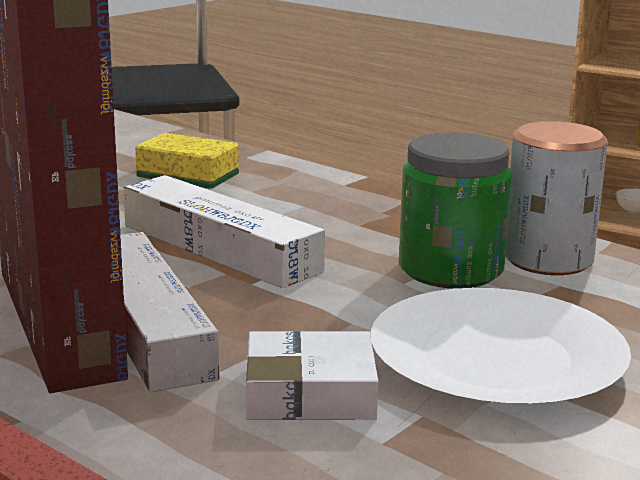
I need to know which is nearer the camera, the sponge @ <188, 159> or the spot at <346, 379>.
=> the spot at <346, 379>
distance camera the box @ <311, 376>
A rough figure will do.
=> 67 cm
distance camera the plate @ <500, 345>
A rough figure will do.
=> 76 cm
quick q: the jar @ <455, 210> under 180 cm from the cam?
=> yes
